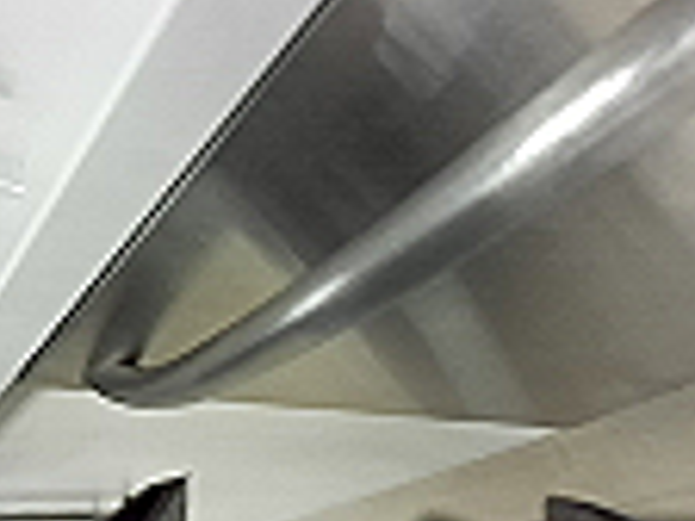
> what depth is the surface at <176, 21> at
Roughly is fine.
15 cm
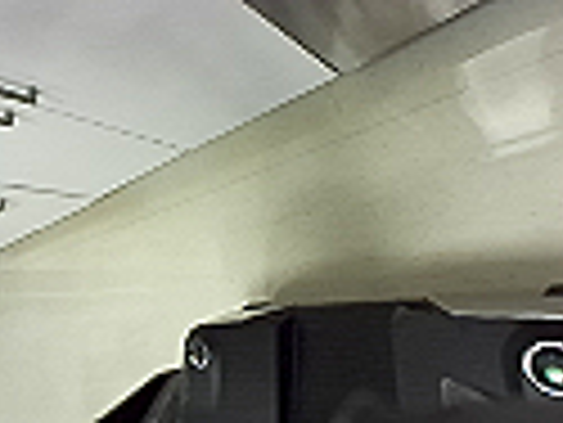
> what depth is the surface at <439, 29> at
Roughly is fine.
85 cm
